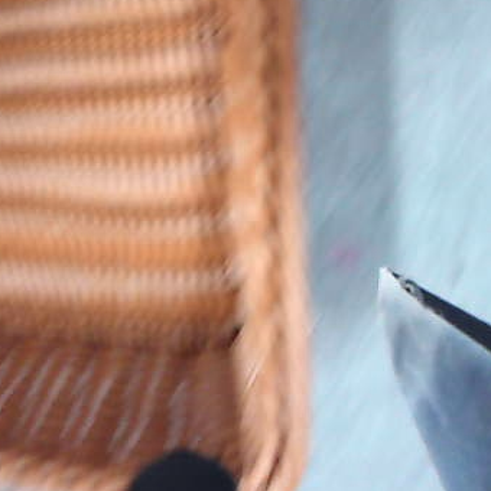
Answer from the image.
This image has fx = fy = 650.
Would the gripper still be short of the basket @ (49, 149) after advancing 7 centimetres in the direction it points? True or false? -> true
Does the basket @ (49, 149) sit on the left-hand side of the gripper in this picture? True or false? -> true
